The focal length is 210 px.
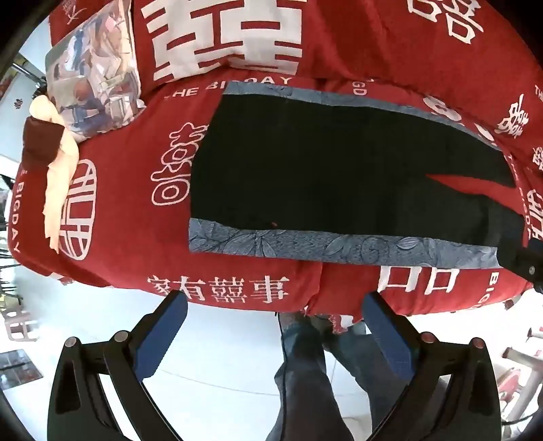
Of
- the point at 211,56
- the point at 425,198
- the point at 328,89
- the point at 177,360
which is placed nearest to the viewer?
the point at 425,198

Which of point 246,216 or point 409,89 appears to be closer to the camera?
point 246,216

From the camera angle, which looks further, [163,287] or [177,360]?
[177,360]

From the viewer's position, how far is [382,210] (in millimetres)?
292

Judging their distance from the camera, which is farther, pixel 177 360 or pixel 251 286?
pixel 177 360

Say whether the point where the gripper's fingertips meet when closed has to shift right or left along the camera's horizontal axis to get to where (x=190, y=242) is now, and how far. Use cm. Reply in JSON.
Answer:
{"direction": "left", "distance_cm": 12.4}

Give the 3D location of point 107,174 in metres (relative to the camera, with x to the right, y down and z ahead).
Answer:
(-0.379, -0.129, 0.357)

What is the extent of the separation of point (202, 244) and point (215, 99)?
312 millimetres

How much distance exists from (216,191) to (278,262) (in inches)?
5.71

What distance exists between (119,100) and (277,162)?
0.416m

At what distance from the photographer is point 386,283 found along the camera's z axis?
0.304m

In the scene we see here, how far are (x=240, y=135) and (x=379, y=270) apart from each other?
12.69 inches

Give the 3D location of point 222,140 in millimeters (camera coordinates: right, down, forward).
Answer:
(-86, -153, 327)

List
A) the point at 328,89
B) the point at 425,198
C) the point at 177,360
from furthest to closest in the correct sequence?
the point at 177,360, the point at 328,89, the point at 425,198

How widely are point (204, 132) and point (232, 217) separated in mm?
186

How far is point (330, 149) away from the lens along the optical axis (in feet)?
1.054

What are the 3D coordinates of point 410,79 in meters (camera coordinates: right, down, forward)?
(0.340, -0.371, 0.329)

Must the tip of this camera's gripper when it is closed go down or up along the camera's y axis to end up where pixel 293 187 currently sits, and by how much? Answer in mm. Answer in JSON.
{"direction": "up", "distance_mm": 100}

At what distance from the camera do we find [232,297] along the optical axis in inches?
13.79

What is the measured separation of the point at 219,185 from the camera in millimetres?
310

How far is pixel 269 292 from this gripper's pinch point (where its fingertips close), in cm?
22.1

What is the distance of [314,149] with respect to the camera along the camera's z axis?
321 mm

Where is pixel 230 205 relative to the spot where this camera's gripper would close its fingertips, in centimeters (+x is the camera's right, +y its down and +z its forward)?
(-6.4, -7.2, 17.9)

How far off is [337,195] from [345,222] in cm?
4.1

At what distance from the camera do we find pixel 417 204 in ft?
0.930

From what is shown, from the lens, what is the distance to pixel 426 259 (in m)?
0.283

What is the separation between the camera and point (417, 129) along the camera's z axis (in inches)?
13.00
